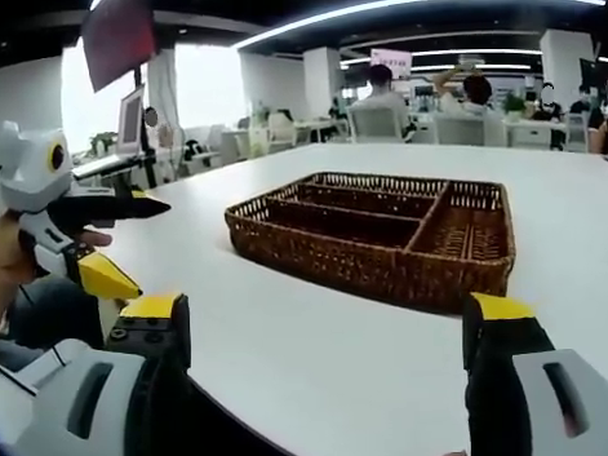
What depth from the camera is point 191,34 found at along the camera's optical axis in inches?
152.29

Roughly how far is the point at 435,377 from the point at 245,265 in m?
0.259

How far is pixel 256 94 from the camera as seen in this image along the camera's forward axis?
16.924 feet

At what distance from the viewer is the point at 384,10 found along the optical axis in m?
3.292

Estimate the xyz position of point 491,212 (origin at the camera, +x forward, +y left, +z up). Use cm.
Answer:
(35.8, -29.2, 1.3)

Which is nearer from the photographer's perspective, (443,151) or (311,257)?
(311,257)

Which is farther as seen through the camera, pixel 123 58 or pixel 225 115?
pixel 225 115

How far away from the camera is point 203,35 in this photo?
4029 millimetres

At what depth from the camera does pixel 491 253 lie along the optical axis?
0.262 metres

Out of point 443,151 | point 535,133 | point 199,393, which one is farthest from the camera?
point 535,133

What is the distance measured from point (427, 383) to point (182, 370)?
16.2 cm

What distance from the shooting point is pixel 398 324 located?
0.730ft

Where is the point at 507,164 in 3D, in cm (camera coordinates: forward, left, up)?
(65.1, -62.3, 16.8)

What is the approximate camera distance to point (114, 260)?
360 mm

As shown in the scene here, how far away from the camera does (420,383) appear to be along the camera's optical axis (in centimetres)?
16.0

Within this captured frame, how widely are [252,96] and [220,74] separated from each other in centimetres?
84.6

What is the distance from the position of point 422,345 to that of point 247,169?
0.846 metres

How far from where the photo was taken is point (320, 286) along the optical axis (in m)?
0.294

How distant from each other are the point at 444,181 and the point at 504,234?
0.181 m

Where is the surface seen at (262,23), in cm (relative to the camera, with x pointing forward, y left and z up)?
(381.9, 80.6, 355.1)

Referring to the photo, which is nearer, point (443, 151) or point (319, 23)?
point (443, 151)

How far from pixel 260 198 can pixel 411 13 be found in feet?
15.678

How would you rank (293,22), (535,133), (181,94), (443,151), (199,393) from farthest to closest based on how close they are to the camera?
(181,94) → (293,22) → (535,133) → (443,151) → (199,393)
